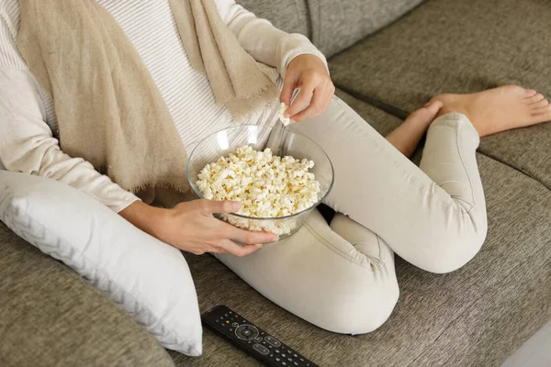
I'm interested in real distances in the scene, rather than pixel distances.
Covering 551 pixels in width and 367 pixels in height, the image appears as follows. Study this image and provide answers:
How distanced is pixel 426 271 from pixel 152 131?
655 mm

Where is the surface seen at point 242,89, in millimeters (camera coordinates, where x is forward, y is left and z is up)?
(1433, 72, 207)

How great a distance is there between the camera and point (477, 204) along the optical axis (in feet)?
4.71

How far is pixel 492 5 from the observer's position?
90.3 inches

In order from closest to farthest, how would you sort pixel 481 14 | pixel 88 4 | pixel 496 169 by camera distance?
pixel 88 4 → pixel 496 169 → pixel 481 14

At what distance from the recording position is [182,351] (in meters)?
1.17

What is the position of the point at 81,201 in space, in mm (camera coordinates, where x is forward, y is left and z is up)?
(1079, 321, -30)

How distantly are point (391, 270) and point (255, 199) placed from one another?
0.33m

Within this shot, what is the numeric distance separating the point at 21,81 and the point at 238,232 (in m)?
0.50

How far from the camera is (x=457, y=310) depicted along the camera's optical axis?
4.42 feet

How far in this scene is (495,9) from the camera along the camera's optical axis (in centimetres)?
227

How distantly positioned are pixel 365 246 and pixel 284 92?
369 millimetres

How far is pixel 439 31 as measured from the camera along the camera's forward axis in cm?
219

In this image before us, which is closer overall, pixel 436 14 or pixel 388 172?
pixel 388 172

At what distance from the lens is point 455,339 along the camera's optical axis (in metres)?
1.32

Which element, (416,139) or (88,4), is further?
(416,139)

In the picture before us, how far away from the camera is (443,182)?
149cm

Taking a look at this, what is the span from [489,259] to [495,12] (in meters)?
1.15

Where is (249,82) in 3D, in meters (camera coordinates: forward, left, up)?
(1.45, 0.06, 0.23)

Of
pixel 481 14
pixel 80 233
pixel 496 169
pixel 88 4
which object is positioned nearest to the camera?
pixel 80 233

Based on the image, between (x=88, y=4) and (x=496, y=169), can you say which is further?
(x=496, y=169)

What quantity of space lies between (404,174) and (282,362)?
20.3 inches

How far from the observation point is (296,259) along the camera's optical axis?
52.3 inches
